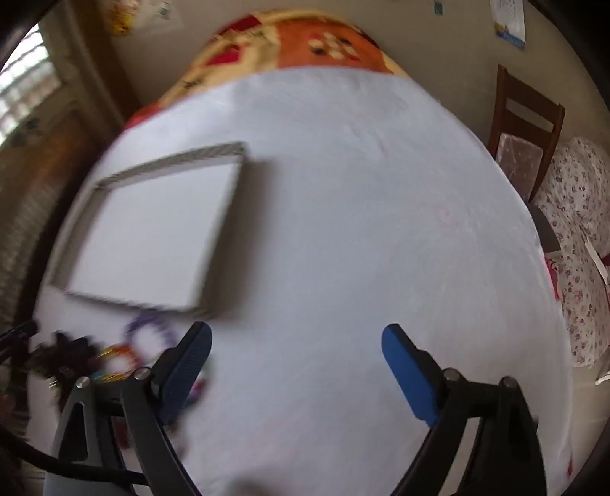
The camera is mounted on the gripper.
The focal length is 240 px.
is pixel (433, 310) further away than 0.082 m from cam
yes
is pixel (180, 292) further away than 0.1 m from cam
yes
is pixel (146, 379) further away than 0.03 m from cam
yes
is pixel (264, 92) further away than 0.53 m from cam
no
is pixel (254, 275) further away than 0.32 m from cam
no
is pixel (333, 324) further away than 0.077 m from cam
yes
